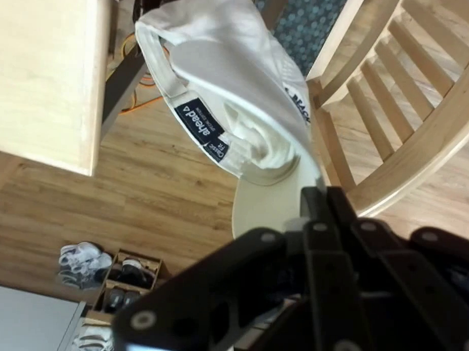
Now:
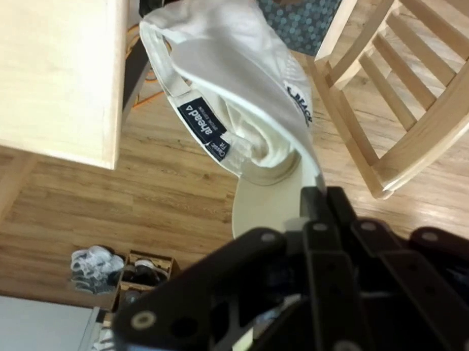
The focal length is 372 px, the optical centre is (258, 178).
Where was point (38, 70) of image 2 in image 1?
[17, 76]
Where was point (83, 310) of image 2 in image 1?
[69, 304]
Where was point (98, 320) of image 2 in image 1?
[83, 315]
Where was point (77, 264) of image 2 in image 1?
[65, 259]
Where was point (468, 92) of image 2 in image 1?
[442, 131]
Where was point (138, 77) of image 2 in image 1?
[128, 84]
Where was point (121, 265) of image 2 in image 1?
[108, 263]
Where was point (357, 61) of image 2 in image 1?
[345, 85]
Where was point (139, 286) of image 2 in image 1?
[124, 286]
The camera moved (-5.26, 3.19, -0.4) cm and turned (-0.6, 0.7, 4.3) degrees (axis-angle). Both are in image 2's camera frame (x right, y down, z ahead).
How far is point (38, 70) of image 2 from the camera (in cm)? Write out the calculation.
Match in image 1: (17, 76)
Lens distortion: small
Without the rotation = (17, 76) rotated by (0.6, -0.7, -4.3) degrees = (3, 90)
Shift in x = 3 - 38 = -35 px
Pixels from centre = 3 - 258 = -255 px
Depth = (focal length * move right - pixels from centre * move ahead) / shift = (372 * (-5.26) - (-255) * (-0.4)) / (-35) = (-1956.72 - 102) / (-35) = -2058.72 / (-35) = 58.8 cm
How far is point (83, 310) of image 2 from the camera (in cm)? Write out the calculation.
Match in image 1: (69, 304)
Lens distortion: small
Without the rotation = (69, 304) rotated by (0.6, -0.7, -4.3) degrees = (74, 314)
Shift in x = 74 - 83 = -9 px, too small to triangulate
Estimated depth: about 242.6 cm
